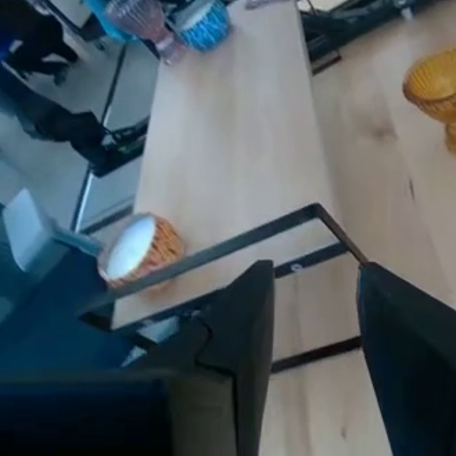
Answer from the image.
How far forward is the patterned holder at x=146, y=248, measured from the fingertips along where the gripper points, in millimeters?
193 mm
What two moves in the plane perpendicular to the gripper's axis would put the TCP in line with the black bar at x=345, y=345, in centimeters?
4.9 cm right, then 20.1 cm down
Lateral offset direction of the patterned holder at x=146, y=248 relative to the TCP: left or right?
left
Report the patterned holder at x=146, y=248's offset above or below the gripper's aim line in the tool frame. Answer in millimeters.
86 mm down
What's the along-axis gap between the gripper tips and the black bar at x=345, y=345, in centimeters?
23.3 cm
